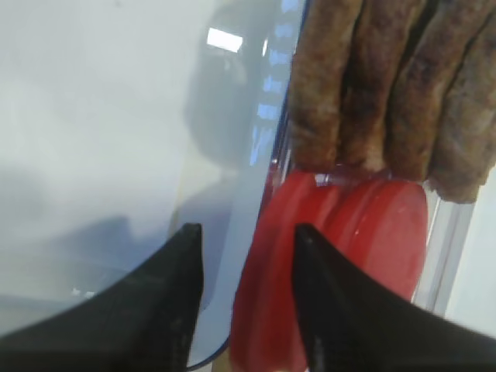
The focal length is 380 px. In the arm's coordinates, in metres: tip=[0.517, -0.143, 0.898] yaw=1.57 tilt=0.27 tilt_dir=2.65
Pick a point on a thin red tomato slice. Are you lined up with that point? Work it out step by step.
Thin red tomato slice: at (386, 248)
Going straight down, the gripper lands at: (245, 244)
Offset right in the picture ~ 0.062 m
Offset up in the picture ~ -0.011 m
Picture right, in the arm's axes = (cos(yaw), sin(yaw)) = (cos(1.57), sin(1.57)) = (0.001, 1.000)
Picture up, in the arm's axes = (-sin(yaw), cos(yaw)) = (-1.000, 0.001)
Move = offset right * picture right + offset up * picture up = 0.062 * (0.001, 1.000) + (-0.011) * (-1.000, 0.001) = (0.011, 0.062) m
New position = tip + move = (0.517, -0.143) + (0.011, 0.062) = (0.528, -0.081) m
Distance to move = sqrt(0.011**2 + 0.062**2) = 0.063 m
Lined up (within 0.02 m)? 0.063 >= 0.02, so no
